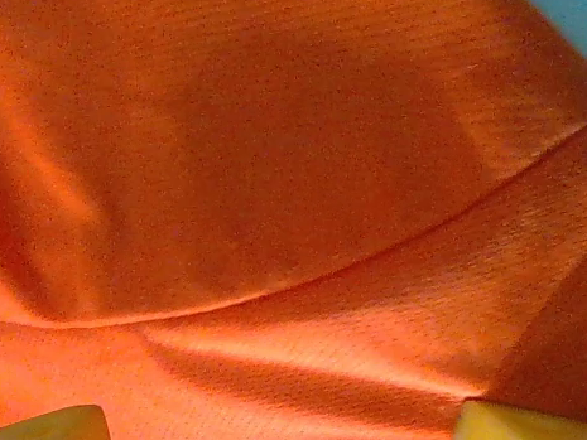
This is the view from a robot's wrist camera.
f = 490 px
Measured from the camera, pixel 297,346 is 9.3 cm away.
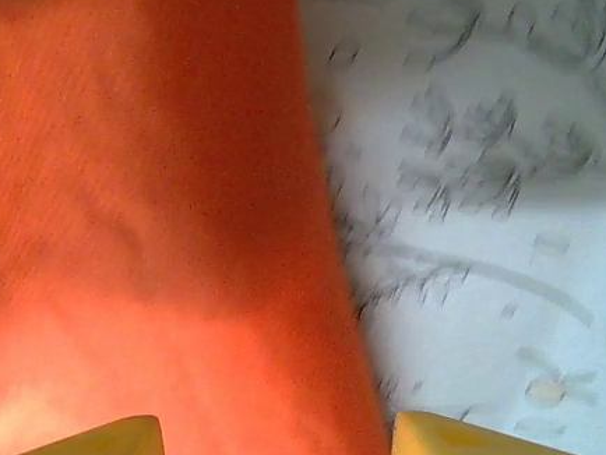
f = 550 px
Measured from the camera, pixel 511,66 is 10.9 cm away.
